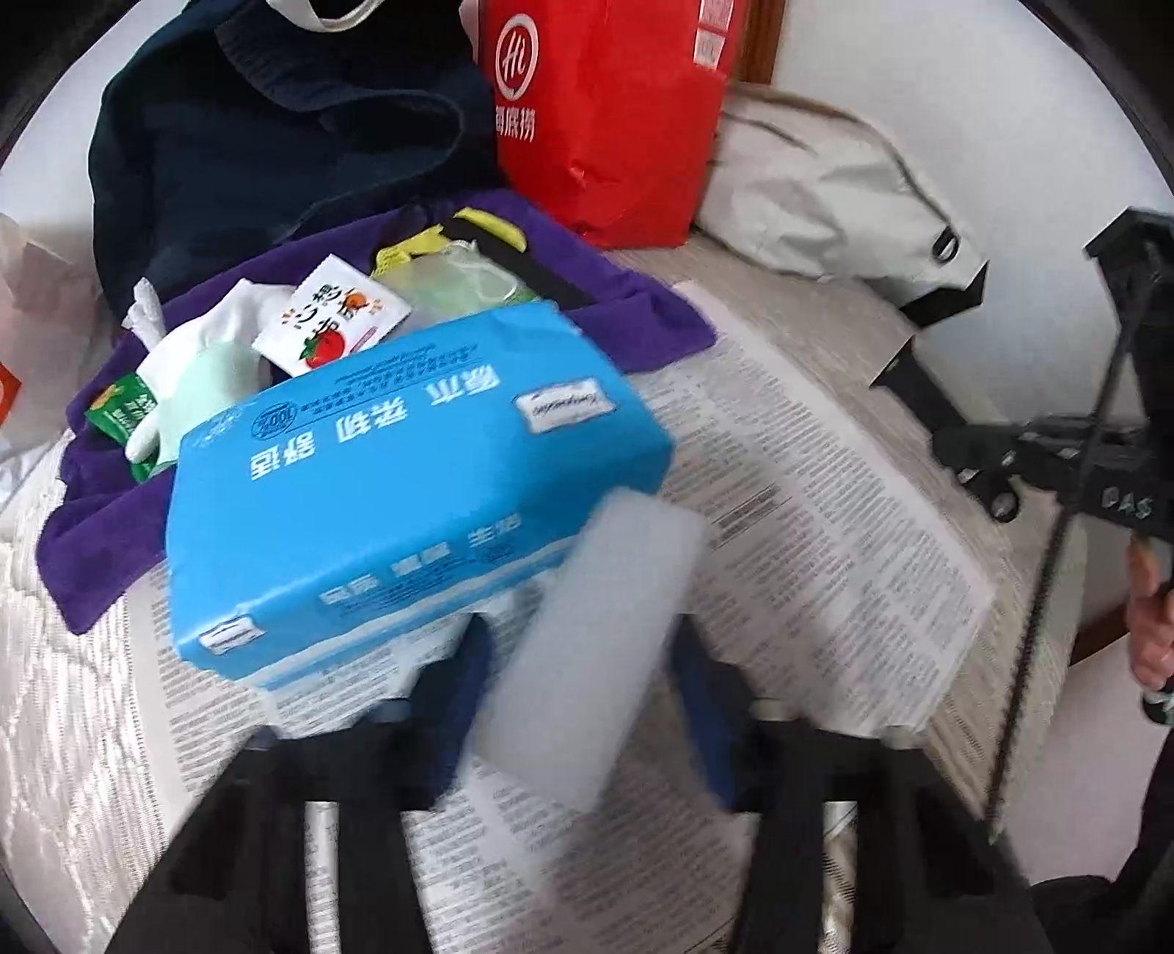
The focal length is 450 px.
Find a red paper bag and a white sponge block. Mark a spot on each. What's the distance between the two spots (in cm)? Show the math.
Red paper bag: at (621, 150), depth ≈ 23.6 cm
White sponge block: at (564, 704), depth ≈ 9.2 cm
Difference in the image plane ≈ 29.0 cm
Depth difference = 23.6 − 9.2 = 14.4 cm
Distance = √(difference in the image plane² + depth difference²) = √(29.0² + 14.4²) = 32.4 cm
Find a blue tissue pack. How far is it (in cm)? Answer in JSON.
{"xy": [425, 472], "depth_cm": 10.9}
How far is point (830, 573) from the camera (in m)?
0.165
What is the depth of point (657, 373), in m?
0.225
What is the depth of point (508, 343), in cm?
13.8
